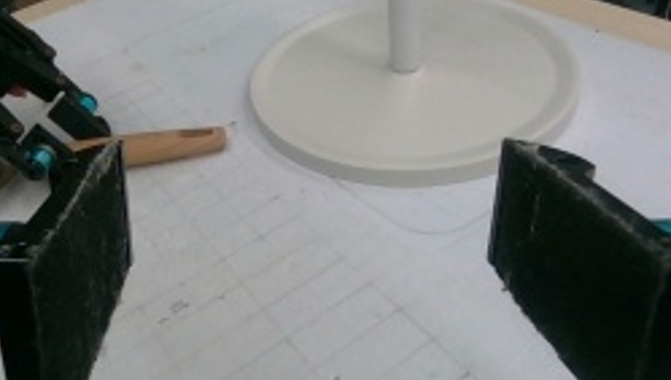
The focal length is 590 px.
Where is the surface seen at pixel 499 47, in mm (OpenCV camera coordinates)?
(106, -94, 399)

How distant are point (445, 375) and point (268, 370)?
72 millimetres

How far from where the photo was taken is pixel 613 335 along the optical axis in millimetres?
82

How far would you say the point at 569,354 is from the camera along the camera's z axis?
9.2 centimetres

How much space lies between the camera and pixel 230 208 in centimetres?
32.2

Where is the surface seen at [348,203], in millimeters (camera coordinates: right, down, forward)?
(6, 7, 319)

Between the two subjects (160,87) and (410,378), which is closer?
(410,378)

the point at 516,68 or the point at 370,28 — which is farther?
the point at 370,28

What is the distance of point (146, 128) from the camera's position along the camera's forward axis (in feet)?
1.271

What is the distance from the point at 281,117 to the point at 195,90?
3.56 inches

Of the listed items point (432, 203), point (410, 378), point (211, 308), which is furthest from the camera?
point (432, 203)

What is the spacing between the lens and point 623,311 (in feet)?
0.259

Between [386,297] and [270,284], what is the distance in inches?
2.15

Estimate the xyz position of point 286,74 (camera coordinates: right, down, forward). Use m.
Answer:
(-0.034, -0.080, 0.402)

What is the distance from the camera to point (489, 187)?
12.63 inches

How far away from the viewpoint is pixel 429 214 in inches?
12.19

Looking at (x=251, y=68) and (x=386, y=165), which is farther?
(x=251, y=68)

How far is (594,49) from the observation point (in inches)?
16.03

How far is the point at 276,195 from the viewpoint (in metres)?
0.328

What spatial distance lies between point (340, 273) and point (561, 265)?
0.198 metres

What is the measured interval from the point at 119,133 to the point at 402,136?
0.622 feet

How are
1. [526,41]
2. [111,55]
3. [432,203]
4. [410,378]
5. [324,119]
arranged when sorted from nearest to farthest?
[410,378], [432,203], [324,119], [526,41], [111,55]

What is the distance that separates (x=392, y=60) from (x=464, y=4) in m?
0.104
